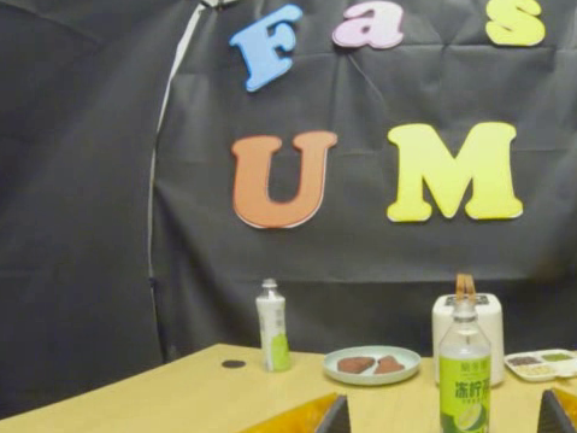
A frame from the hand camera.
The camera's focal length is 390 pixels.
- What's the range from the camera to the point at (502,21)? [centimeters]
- Close to 90cm.
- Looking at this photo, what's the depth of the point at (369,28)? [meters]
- Depth: 1.05m.
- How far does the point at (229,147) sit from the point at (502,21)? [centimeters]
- Roughly 92cm in a straight line.
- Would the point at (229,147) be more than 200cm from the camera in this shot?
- nope
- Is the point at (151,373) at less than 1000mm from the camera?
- yep
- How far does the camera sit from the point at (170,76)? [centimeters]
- 119cm from the camera.
